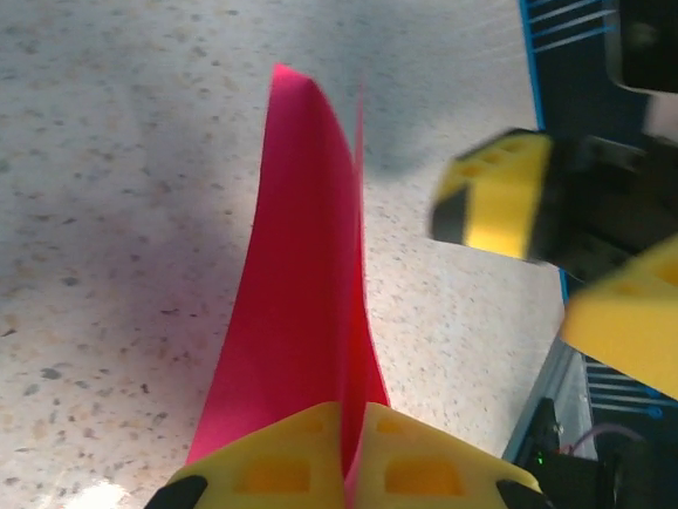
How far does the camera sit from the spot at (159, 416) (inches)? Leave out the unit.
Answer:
6.0
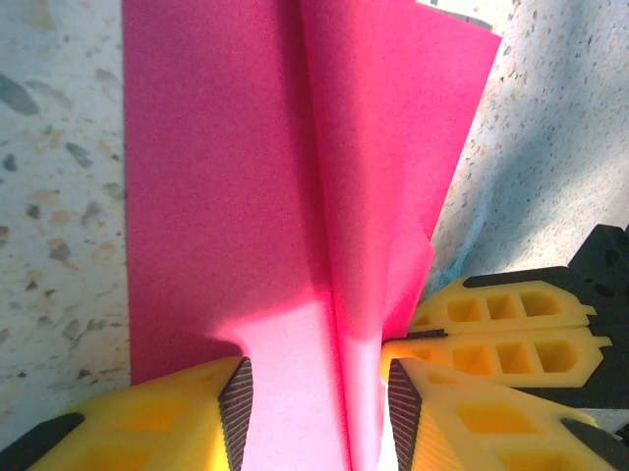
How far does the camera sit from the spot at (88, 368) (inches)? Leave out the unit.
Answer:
2.6
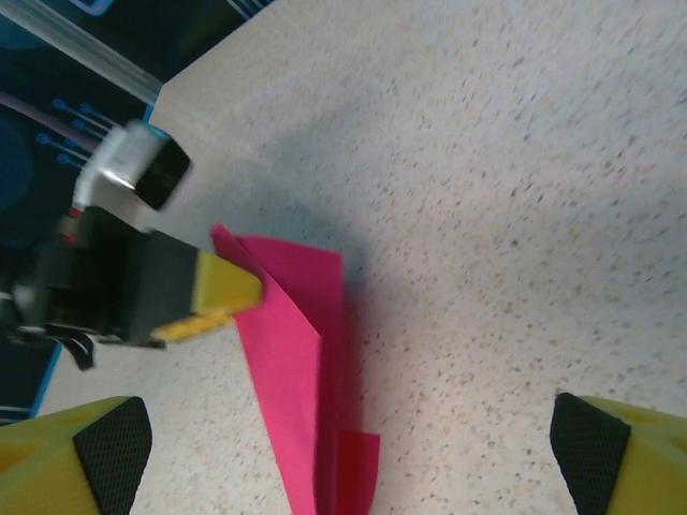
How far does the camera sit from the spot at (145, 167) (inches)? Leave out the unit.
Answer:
9.6
